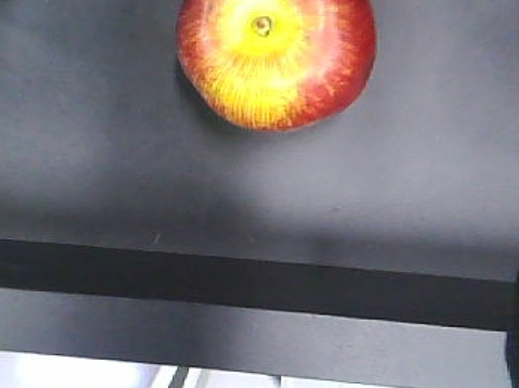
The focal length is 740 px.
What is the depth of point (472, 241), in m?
0.331
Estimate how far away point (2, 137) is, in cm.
34.6
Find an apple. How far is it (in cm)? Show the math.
Position in the image: (277, 40)
Edges: (183, 4), (371, 67)
Size in the image = √((371 - 183)² + (67 - 4)²) = 198 px
True size ≈ 7.2 cm
Distance from the camera = focal length × true size / size in the image = 740 × 7.2 / 198 = 26.9 cm
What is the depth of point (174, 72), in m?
0.338
